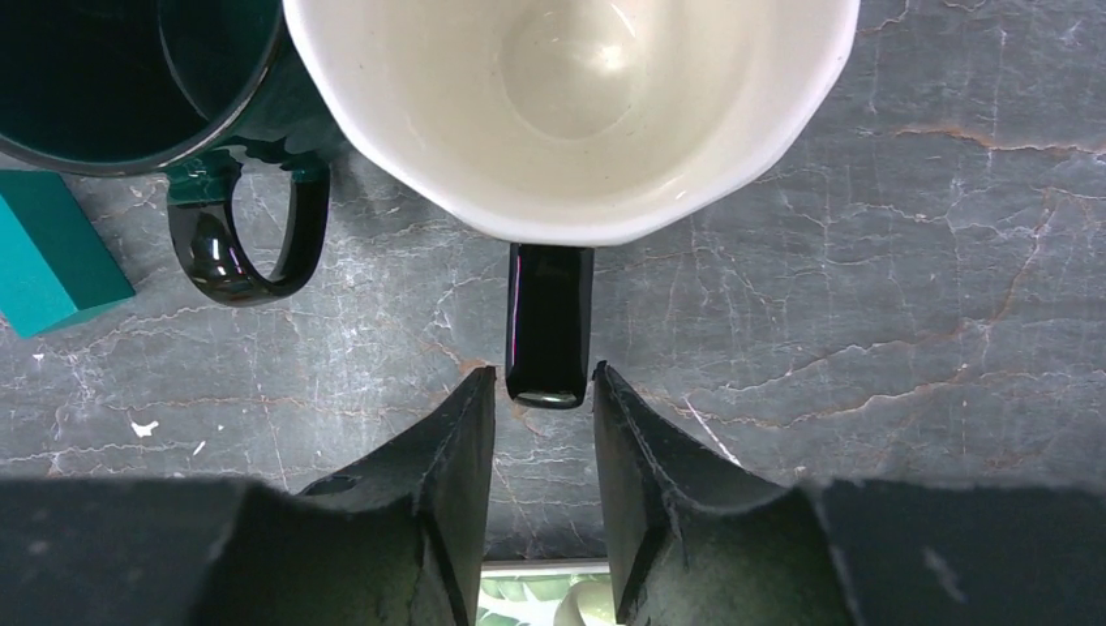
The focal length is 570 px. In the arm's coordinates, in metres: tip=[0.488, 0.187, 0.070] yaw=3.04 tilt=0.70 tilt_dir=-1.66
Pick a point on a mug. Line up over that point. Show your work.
Mug: pixel (574, 118)
Where the gripper would land: (544, 378)
Error right in the image ~ 0.009 m
Error up in the image ~ 0.072 m
Image right, in the arm's axes = (cos(yaw), sin(yaw)) = (cos(3.04), sin(3.04)) = (-0.995, 0.101)
Image up, in the arm's axes = (-sin(yaw), cos(yaw)) = (-0.101, -0.995)
Move = error right * image right + error up * image up = 0.009 * (-0.995, 0.101) + 0.072 * (-0.101, -0.995) = (-0.016, -0.071) m
Goal = tip + move = (0.488, 0.187) + (-0.016, -0.071) = (0.472, 0.116) m
Distance to move = sqrt((-0.016)**2 + (-0.071)**2) = 0.073 m
Already lined up (within 0.02 m)? 0.073 >= 0.02, so no
